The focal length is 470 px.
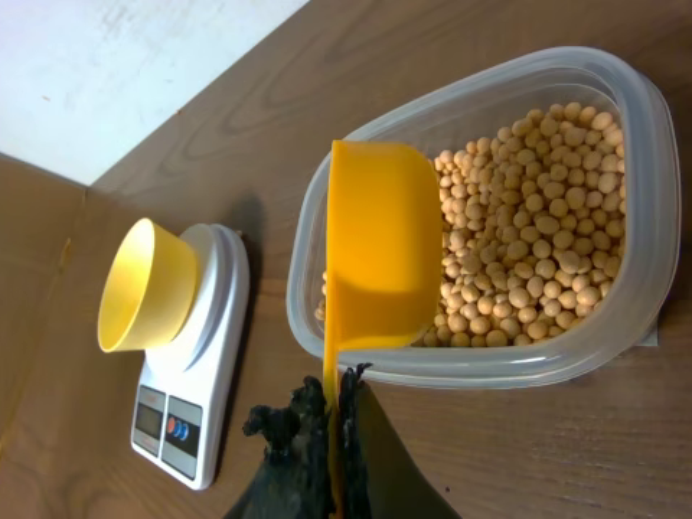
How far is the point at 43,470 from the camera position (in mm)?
679

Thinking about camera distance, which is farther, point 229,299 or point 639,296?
point 229,299

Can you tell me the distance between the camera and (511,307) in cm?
17.0

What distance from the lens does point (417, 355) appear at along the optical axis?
174 millimetres

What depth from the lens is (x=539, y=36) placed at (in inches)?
10.38

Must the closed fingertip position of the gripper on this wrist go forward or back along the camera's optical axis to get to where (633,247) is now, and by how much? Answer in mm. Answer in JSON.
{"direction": "forward", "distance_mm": 34}

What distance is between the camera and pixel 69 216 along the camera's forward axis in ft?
3.475

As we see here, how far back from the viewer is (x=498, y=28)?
0.945ft

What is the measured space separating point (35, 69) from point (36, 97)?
0.083 m

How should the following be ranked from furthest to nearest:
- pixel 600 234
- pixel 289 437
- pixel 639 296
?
pixel 600 234
pixel 639 296
pixel 289 437

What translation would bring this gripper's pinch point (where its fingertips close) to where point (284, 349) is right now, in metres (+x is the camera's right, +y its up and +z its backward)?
(-0.040, -0.032, -0.249)

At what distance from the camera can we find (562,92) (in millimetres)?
174

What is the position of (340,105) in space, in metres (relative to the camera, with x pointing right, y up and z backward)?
(-0.005, 0.128, -0.389)

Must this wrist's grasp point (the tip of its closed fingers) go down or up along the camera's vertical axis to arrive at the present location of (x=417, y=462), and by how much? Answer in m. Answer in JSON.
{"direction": "down", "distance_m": 0.069}

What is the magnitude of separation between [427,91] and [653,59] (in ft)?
0.439

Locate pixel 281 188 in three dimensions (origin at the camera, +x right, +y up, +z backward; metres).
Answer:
(-0.058, 0.064, -0.418)

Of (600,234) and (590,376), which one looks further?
(590,376)

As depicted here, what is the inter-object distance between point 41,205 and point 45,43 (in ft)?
1.700

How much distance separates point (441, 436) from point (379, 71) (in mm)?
269

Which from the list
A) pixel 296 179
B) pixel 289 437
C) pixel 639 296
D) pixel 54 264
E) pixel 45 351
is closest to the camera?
pixel 289 437

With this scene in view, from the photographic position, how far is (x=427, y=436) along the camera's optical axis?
23.8 cm

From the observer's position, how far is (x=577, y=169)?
0.170 meters

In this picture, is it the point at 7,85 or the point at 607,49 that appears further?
the point at 7,85

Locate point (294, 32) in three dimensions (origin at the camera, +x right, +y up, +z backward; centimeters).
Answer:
(-5.6, 24.7, -50.3)

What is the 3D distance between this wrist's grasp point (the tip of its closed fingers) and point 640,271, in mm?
95

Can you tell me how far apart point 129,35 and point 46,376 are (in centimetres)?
63.3

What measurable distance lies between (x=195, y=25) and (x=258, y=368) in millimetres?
434
